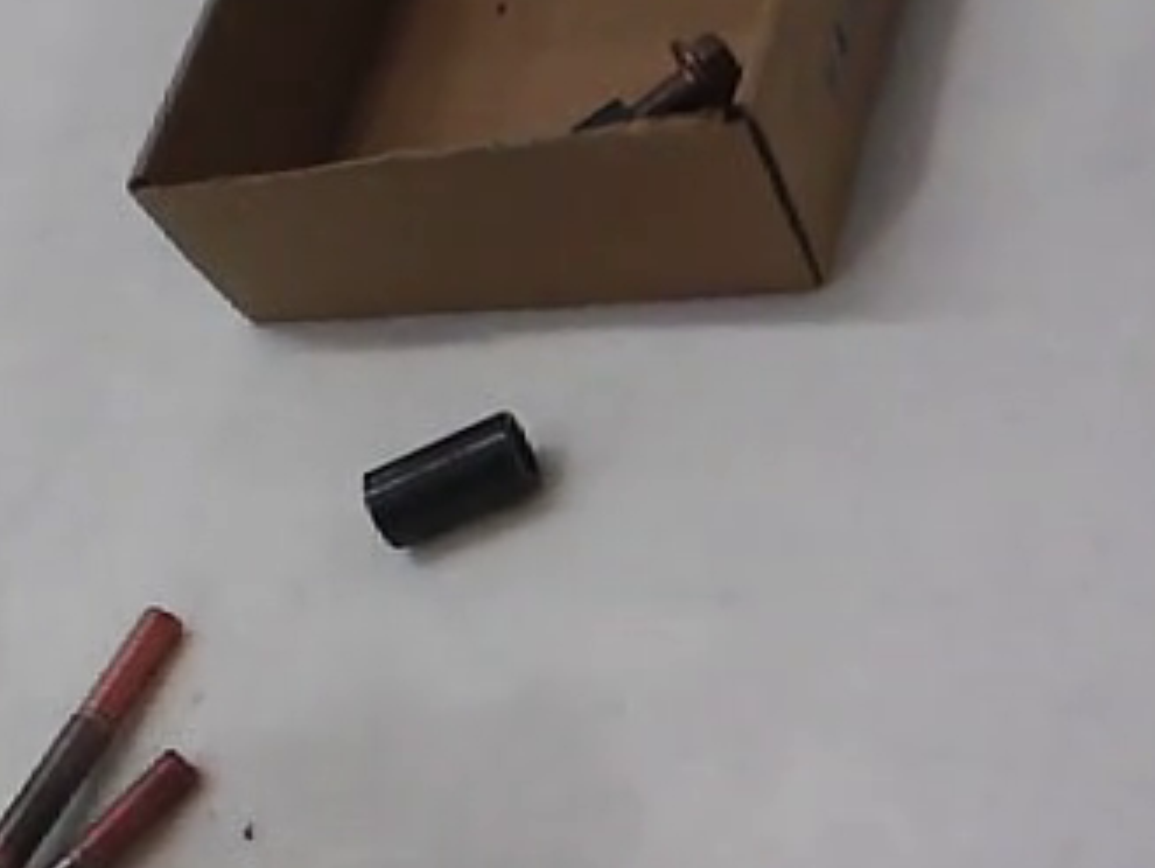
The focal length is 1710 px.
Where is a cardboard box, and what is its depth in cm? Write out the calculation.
Location: (470, 218)
Edge pixels: (162, 105), (876, 105)
Size in pixels = 876 - 162 = 714 px
Actual size ≈ 15.2 cm
Distance = focal length * actual size / size in pixels = 1710 * 15.2 / 714 = 36.4 cm
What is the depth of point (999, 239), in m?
0.330
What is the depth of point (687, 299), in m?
0.354
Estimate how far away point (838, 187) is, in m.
0.341
